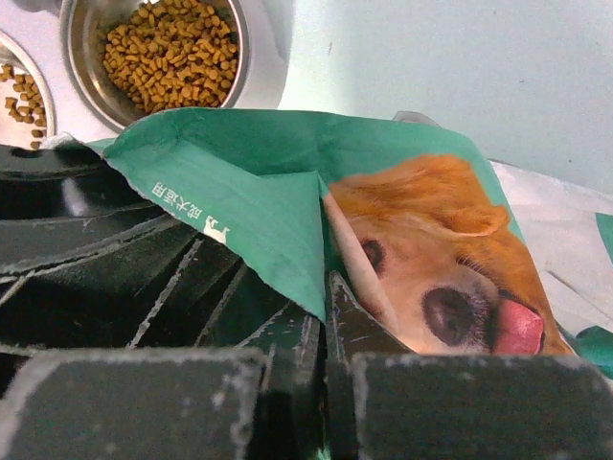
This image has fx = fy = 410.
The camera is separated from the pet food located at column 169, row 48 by 30.8cm.
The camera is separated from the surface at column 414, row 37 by 31.7cm.
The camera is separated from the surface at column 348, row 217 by 15.7cm.
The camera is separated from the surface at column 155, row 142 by 12.9cm.
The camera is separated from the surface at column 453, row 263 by 16.4cm.
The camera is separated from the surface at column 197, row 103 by 31.4cm.
